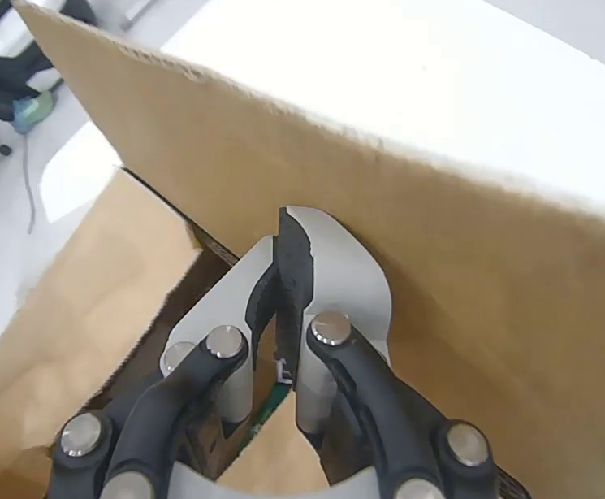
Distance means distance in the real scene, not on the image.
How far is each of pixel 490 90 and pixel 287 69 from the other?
0.226 metres

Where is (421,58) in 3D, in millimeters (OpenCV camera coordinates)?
(118, -188, 383)

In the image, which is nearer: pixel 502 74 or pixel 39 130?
pixel 502 74

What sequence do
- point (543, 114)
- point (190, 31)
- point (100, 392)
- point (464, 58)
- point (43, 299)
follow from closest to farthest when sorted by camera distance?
point (100, 392) < point (43, 299) < point (543, 114) < point (464, 58) < point (190, 31)

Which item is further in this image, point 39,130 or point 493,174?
point 39,130

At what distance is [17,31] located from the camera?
155.3 cm

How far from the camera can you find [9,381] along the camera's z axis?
24.7 centimetres

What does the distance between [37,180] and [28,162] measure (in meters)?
0.162

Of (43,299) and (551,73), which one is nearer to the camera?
(43,299)

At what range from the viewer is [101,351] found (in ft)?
0.728

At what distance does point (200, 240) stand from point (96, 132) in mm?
476

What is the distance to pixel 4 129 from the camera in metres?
1.906

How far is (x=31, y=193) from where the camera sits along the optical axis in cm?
164.2

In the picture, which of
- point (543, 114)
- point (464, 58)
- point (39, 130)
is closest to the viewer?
point (543, 114)

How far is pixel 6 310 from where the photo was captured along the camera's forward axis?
146.8 cm

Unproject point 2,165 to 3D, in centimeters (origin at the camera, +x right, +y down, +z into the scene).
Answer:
(-147.6, -40.7, 181.0)

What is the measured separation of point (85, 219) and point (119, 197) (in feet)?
0.109

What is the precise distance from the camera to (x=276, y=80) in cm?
45.5

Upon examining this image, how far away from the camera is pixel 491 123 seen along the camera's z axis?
0.336 meters

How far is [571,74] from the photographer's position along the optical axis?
0.320 meters

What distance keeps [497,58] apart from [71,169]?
0.579m

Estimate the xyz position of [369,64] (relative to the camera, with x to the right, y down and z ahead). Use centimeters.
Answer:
(7.0, -19.3, 40.7)

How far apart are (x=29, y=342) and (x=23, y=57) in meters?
1.917
